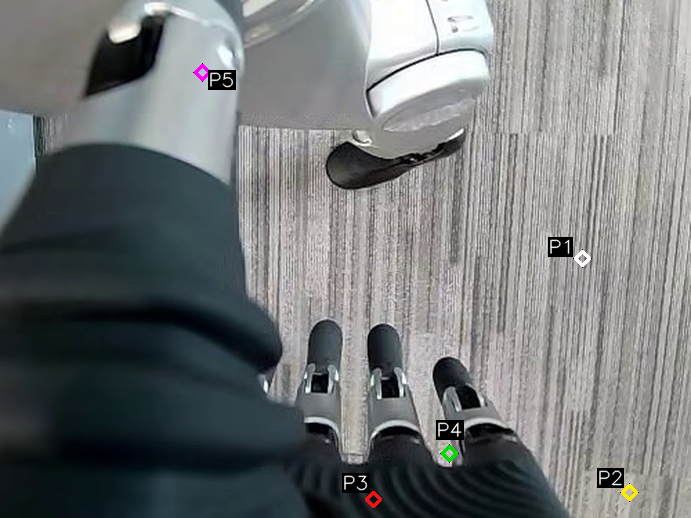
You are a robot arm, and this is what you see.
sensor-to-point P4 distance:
57.6 cm.
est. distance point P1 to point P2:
30.8 cm.
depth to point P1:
54.0 cm.
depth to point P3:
7.8 cm.
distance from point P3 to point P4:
55.8 cm.
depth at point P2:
56.8 cm.
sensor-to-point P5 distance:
8.5 cm.
